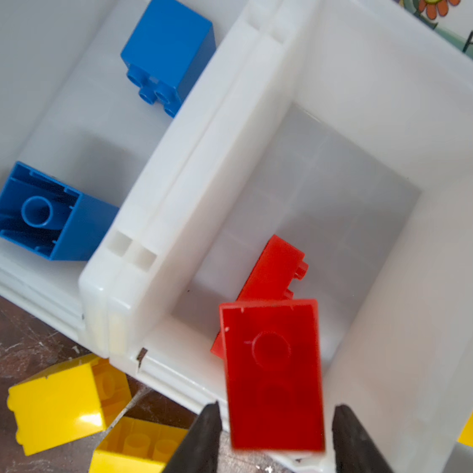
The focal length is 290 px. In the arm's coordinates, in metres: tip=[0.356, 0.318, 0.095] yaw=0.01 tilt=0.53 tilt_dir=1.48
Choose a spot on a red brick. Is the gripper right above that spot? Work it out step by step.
Red brick: at (273, 372)
Going straight down, the gripper lands at: (269, 417)
Offset right in the picture ≈ 0.000 m
Offset up in the picture ≈ 0.015 m
Picture right, in the arm's axes = (cos(yaw), sin(yaw)) = (cos(0.01), sin(0.01)) = (1.000, 0.010)
Picture up, in the arm's axes = (-sin(yaw), cos(yaw)) = (-0.010, 1.000)
Move = offset right × picture right + offset up × picture up = 0.000 × (1.000, 0.010) + 0.015 × (-0.010, 1.000) = (0.000, 0.015) m
Target = tip + move = (0.356, 0.318) + (0.000, 0.015) = (0.356, 0.333) m
Length of the move = √(0.000² + 0.015²) = 0.015 m
Lined up (within 0.02 m)? 0.015 < 0.02, so yes
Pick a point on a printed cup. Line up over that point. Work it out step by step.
Printed cup: at (460, 21)
Going straight down, the gripper lands at: (269, 417)
Offset right in the picture ≈ 0.106 m
Offset up in the picture ≈ 0.170 m
Picture right, in the arm's axes = (cos(yaw), sin(yaw)) = (cos(0.01), sin(0.01)) = (1.000, 0.010)
Picture up, in the arm's axes = (-sin(yaw), cos(yaw)) = (-0.010, 1.000)
Move = offset right × picture right + offset up × picture up = 0.106 × (1.000, 0.010) + 0.170 × (-0.010, 1.000) = (0.104, 0.171) m
Target = tip + move = (0.356, 0.318) + (0.104, 0.171) = (0.460, 0.489) m
Length of the move = √(0.104² + 0.171²) = 0.200 m
Lined up already (within 0.02 m)? 0.200 ≥ 0.02, so no
